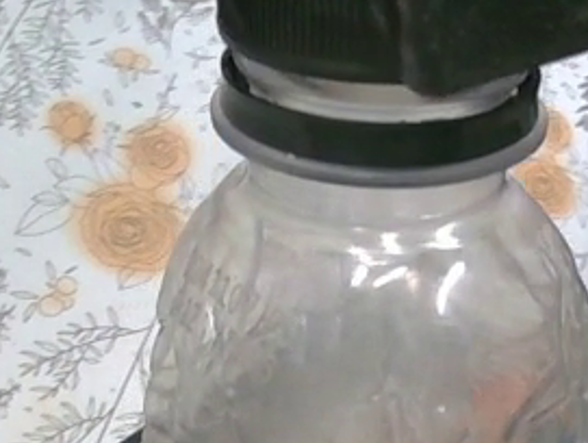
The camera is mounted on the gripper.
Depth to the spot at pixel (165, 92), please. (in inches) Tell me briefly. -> Seen from the camera, the spot at pixel (165, 92) lies at a depth of 16.1 inches.
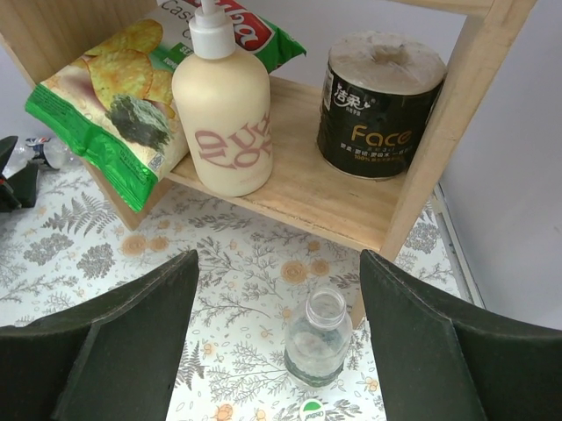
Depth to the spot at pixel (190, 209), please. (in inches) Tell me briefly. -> Seen from the camera, the spot at pixel (190, 209) lies at a depth of 23.6 inches.
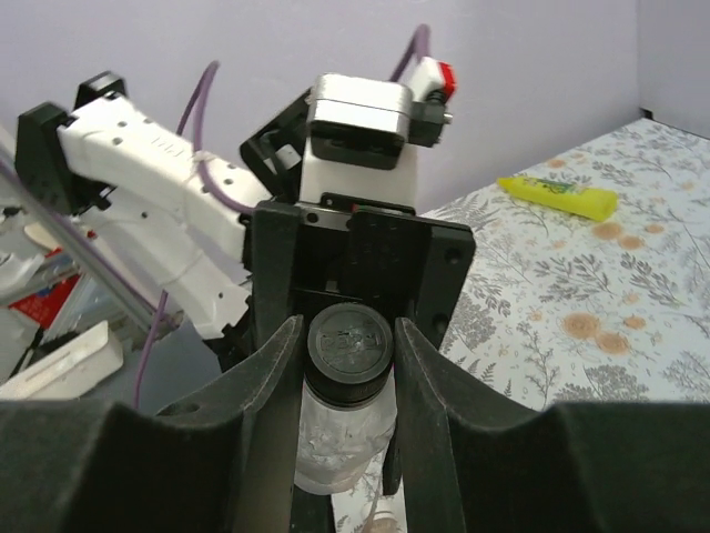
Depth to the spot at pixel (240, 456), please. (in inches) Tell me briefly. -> Seen from the camera, the spot at pixel (240, 456) lies at a depth of 2.6 inches.
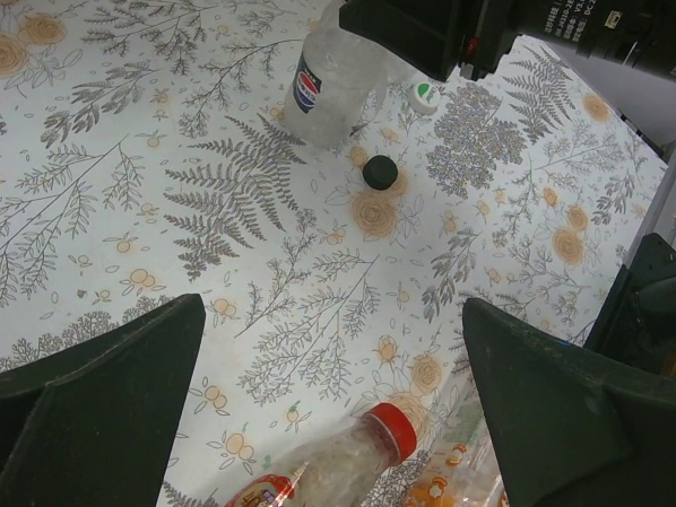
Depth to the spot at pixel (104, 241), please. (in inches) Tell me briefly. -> Seen from the camera, the spot at pixel (104, 241) lies at a depth of 12.1 inches.
